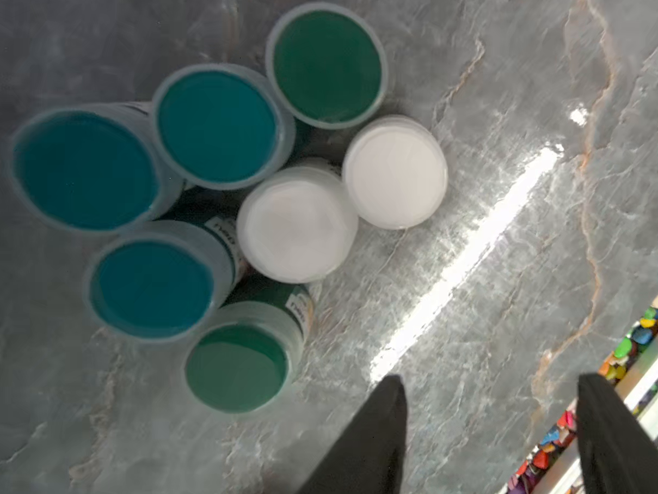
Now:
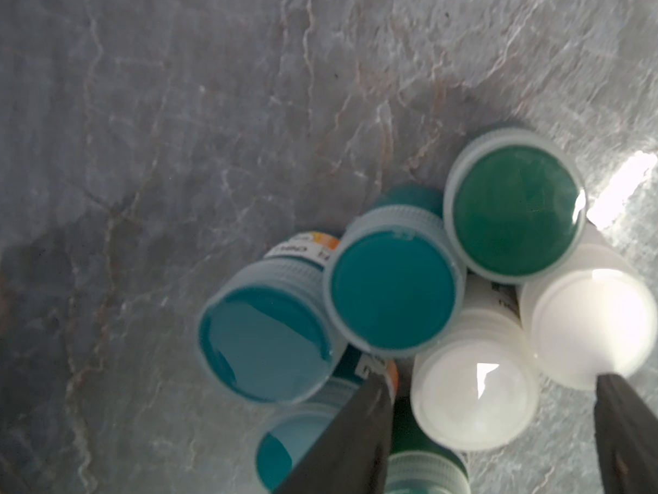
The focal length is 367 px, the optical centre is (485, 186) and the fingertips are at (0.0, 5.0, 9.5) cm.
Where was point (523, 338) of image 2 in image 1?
[341, 188]
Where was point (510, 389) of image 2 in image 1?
[327, 226]
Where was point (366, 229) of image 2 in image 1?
[193, 69]
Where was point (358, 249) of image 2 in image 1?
[185, 86]
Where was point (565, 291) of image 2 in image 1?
[371, 142]
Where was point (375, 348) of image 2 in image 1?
[201, 180]
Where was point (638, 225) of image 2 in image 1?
[458, 126]
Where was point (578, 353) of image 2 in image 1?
[381, 194]
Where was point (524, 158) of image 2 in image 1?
[336, 22]
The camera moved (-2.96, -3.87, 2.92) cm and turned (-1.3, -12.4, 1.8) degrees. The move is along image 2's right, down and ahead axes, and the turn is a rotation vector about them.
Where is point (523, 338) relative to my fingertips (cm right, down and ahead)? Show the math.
Same point in image 1: (341, 188)
Lens distortion: small
Without the rotation = (341, 188) rotated by (1.3, 12.4, -1.8) degrees = (427, 183)
Parallax in y = 183 − 338 = -155 px
Pixels from centre = 183 − 186 = -3 px
Depth = (focal length × move down − pixels from centre × move ahead) ÷ parallax = (367 × (-3.87) − (-3) × 2.92) ÷ (-155) = (-1420.29 − (-8.76)) ÷ (-155) = -1411.53 ÷ (-155) = 9.1 cm
Right of the camera ≈ 0.9 cm
Down from the camera ≈ 3.5 cm
From the fingertips = (right, down, depth) − fingertips = (0.9, 3.5, 9.1) − (0.0, 5.0, 9.5) = (0.9, -1.5, -0.4) cm
Would closing now pinch that exact spot? maybe
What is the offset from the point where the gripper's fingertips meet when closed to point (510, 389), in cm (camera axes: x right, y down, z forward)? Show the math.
Same point in image 1: (327, 226)
Lens distortion: small
Without the rotation = (327, 226) rotated by (1.3, 12.4, -1.8) degrees = (416, 219)
Parallax in y = 219 − 389 = -170 px
Pixels from centre = 219 − 186 = 33 px
Depth = (focal length × move down − pixels from centre × move ahead) ÷ parallax = (367 × (-3.87) − 33 × 2.92) ÷ (-170) = (-1420.29 − 96.36) ÷ (-170) = -1516.65 ÷ (-170) = 8.9 cm
Right of the camera ≈ 0.6 cm
Down from the camera ≈ 4.6 cm
From the fingertips = (right, down, depth) − fingertips = (0.6, 4.6, 8.9) − (0.0, 5.0, 9.5) = (0.6, -0.4, -0.6) cm
Would closing now pinch that exact spot? yes
